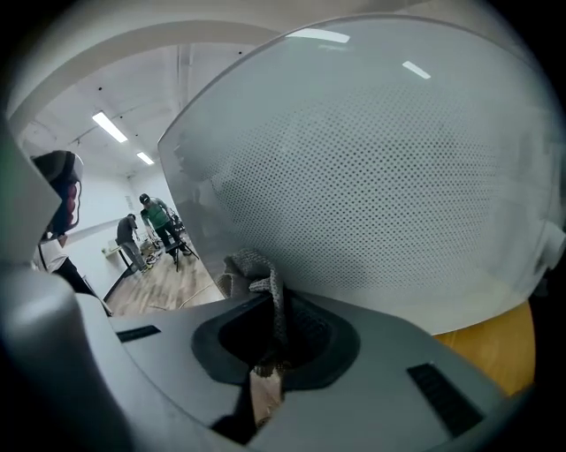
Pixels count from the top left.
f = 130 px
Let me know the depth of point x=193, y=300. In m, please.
approx. 1.28 m
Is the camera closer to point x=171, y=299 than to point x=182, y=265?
yes
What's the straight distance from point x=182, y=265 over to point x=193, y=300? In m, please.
approx. 1.25 m
